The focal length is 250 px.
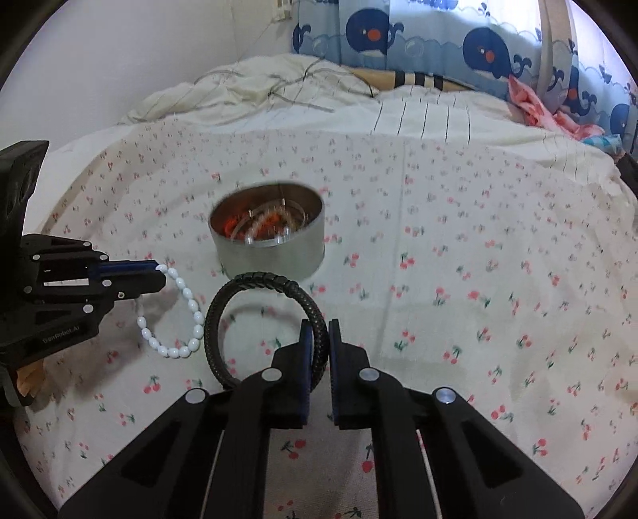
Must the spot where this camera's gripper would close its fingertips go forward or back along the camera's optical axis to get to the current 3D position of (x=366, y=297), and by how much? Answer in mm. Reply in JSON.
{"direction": "forward", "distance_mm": 41}

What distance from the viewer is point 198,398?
0.210 ft

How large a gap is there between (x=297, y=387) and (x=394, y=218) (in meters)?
0.198

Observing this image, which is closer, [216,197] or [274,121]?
[216,197]

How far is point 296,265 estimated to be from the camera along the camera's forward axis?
7.27 inches

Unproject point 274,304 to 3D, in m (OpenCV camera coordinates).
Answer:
(-0.033, 0.027, 0.178)

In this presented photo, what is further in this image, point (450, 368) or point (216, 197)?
point (216, 197)

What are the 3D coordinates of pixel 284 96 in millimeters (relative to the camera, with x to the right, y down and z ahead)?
(-113, -545, 637)

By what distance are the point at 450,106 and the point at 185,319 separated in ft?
2.238

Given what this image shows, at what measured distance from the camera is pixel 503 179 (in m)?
0.279

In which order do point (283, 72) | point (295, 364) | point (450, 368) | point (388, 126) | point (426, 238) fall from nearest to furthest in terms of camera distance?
point (295, 364), point (450, 368), point (426, 238), point (388, 126), point (283, 72)

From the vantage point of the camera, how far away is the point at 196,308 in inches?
6.94

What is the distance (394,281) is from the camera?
0.579ft

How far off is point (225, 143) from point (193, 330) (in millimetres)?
452

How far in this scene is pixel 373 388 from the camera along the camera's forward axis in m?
0.073

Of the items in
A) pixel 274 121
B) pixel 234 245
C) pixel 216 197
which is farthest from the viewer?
pixel 274 121

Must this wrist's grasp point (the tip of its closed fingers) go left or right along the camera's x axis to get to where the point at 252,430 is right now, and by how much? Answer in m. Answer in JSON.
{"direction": "left", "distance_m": 0.019}

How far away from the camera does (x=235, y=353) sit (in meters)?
0.152

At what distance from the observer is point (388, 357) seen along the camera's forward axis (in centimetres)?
14.0

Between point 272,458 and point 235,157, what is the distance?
1.333ft

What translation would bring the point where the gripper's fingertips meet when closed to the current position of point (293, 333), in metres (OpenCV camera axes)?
(-0.019, 0.007, 0.030)

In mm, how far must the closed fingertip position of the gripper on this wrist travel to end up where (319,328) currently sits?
17

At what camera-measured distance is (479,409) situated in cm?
10.9

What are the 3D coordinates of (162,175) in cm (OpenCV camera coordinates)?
(-28.4, -16.7, 35.4)

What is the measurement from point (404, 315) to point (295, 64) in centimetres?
101.5

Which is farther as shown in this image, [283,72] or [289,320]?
[283,72]
